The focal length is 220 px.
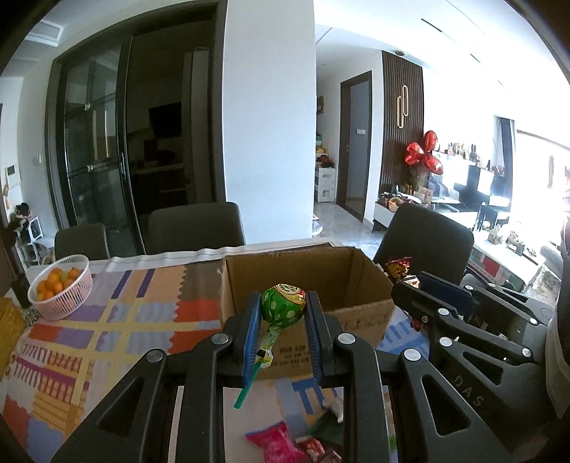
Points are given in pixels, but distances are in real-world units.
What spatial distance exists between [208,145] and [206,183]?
0.916ft

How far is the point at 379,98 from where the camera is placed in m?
1.972

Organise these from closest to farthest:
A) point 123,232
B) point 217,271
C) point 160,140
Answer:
point 217,271 → point 123,232 → point 160,140

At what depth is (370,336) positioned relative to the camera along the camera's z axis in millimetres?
275

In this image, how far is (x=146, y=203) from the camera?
2.948m

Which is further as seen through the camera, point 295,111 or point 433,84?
point 433,84

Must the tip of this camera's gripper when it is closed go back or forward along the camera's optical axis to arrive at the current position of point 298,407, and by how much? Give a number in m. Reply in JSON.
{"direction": "forward", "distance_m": 0.121}

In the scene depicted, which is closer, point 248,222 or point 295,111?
point 295,111

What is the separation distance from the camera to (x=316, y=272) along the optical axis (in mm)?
383

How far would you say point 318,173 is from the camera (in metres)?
3.482

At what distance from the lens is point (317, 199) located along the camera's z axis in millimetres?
3701

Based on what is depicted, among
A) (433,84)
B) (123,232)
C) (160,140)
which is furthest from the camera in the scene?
(160,140)

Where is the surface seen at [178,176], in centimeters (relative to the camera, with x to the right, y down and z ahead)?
(-154.0, -98.3, 289.2)

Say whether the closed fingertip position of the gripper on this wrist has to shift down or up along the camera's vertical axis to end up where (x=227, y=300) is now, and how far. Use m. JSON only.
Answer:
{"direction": "down", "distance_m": 0.049}

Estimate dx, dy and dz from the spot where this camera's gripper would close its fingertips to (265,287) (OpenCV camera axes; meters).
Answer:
(-0.029, 0.046, 0.249)

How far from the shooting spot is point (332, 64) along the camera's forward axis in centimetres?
252.3

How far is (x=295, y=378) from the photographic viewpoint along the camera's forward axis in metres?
0.297

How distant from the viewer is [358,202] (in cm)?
344.9

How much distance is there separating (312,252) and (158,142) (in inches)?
139.30

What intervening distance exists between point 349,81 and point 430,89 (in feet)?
4.014

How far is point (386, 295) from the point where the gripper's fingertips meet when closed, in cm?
22.0

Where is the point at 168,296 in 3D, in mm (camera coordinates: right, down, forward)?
(-274, 131, 464)

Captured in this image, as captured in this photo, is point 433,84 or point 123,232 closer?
point 123,232

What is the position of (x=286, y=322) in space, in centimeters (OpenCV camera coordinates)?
(0.2, 4.2, 10.9)

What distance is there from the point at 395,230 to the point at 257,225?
0.939m

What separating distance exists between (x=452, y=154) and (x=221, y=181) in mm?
3048

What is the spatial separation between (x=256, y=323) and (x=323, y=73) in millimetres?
4131
